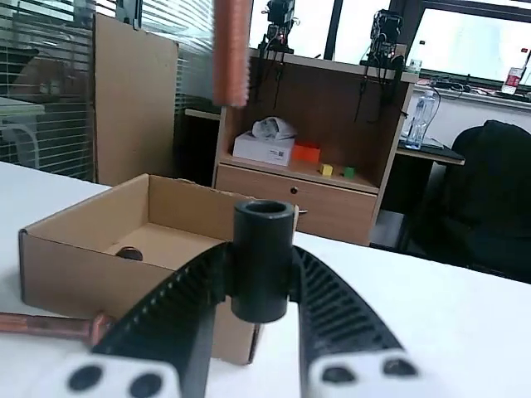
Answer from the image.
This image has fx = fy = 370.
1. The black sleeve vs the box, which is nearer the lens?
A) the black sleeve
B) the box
A)
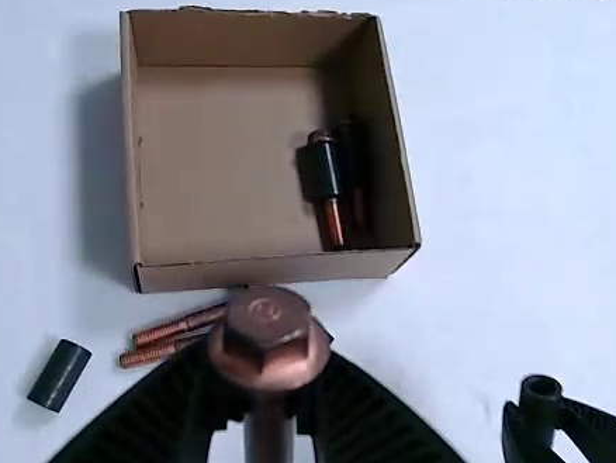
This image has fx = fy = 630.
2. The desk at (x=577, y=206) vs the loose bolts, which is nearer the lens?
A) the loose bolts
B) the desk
A)
